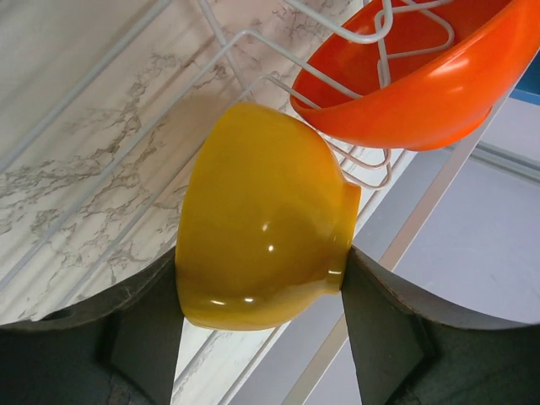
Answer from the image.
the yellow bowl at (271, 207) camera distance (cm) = 11.5
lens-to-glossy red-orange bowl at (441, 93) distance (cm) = 10.8
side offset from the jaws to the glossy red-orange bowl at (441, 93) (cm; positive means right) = +5.9
